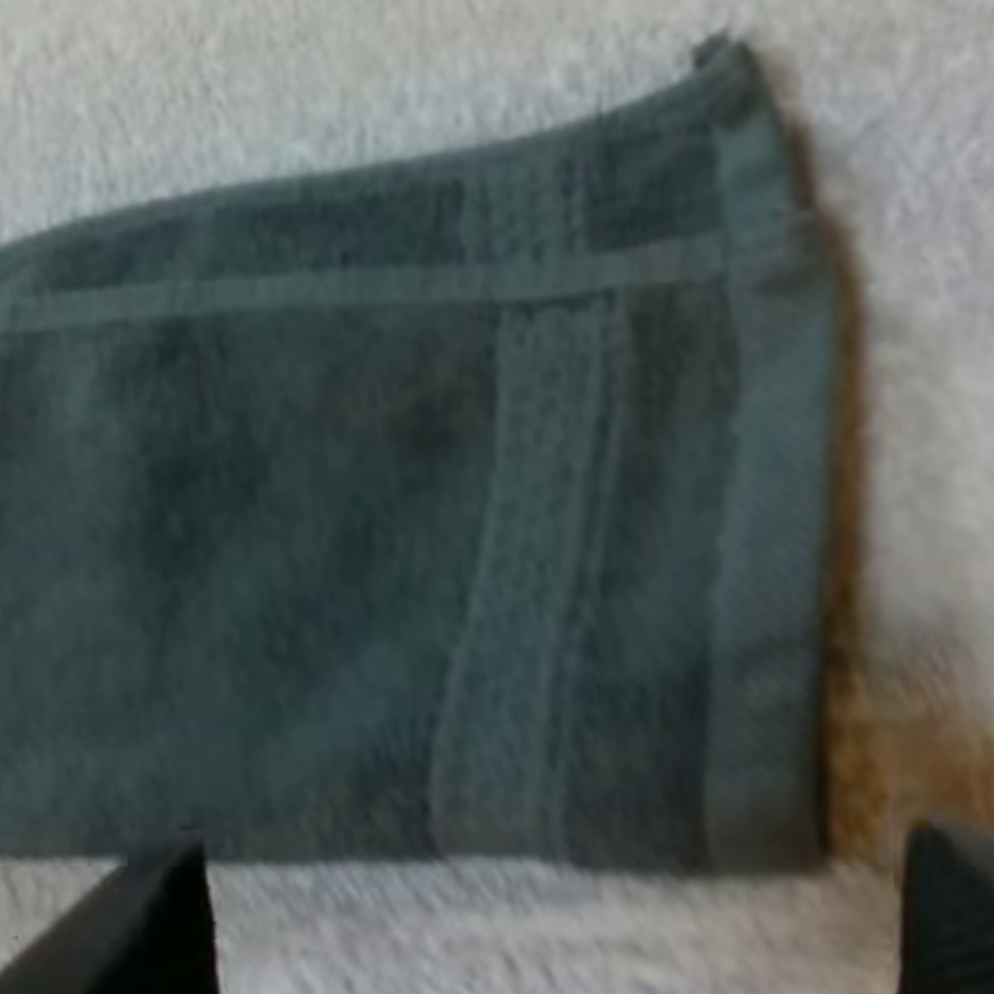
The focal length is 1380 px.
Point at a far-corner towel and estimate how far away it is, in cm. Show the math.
Location: (368, 514)
Edges: (272, 857), (289, 181)
Size in pixels = √((289 − 272)² + (857 − 181)²) = 676 px
Real size ≈ 14.9 cm
Depth = focal length × real size ÷ size in pixels = 1380 × 14.9 ÷ 676 = 30.4 cm
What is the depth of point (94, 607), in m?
0.31
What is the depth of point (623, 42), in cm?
27.9
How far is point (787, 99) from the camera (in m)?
0.26
